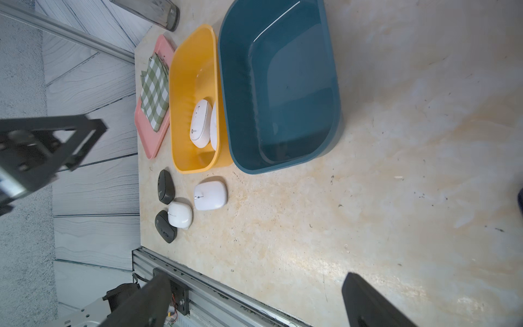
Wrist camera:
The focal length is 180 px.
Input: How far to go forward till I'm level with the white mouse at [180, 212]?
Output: around 30.3 centimeters
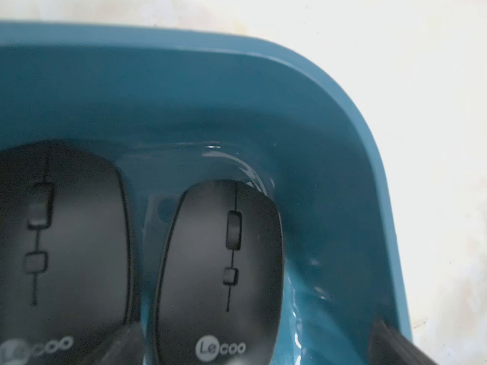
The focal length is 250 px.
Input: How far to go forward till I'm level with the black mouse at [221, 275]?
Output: around 1.0 centimeters
